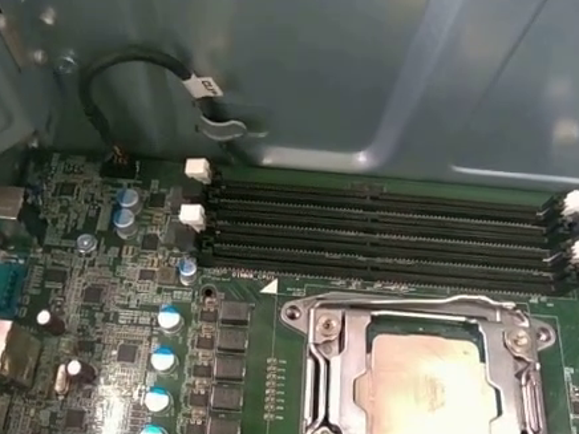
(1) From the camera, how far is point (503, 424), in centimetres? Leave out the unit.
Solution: 17.7
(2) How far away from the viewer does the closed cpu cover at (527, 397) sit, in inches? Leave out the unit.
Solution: 7.2
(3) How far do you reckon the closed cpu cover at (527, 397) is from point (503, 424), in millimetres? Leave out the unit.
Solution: 14
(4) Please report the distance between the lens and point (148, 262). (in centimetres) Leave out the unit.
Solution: 19.9
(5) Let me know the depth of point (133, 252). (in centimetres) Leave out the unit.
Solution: 20.0
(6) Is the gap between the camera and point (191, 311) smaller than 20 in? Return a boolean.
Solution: True
